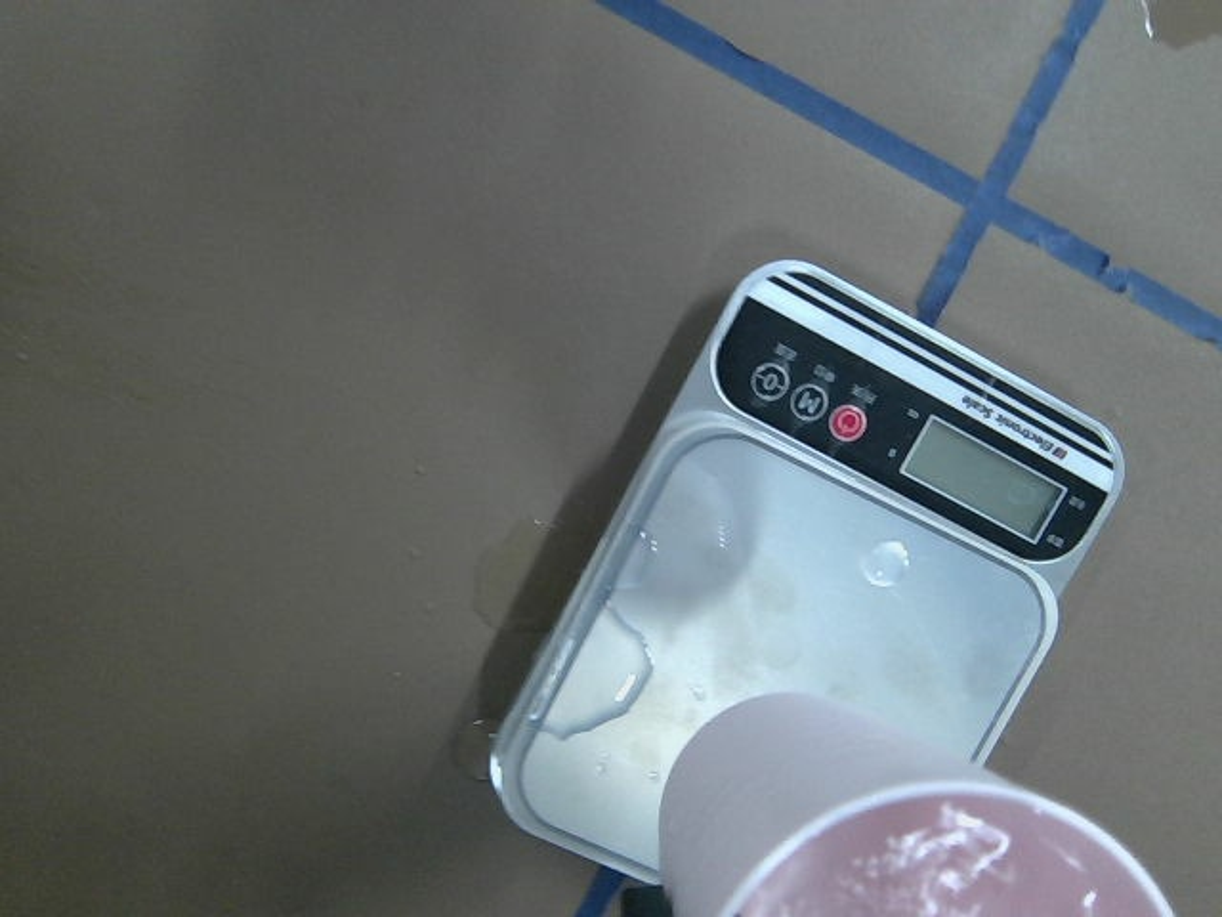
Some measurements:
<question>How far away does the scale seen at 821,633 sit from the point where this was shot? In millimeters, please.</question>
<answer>About 283 millimeters.</answer>
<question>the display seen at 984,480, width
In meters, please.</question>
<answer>About 0.02 meters.</answer>
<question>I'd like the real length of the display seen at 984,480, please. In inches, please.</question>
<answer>About 2 inches.</answer>
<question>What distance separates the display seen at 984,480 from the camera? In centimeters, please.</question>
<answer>About 29 centimeters.</answer>
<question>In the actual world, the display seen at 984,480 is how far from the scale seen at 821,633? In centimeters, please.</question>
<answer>About 7 centimeters.</answer>
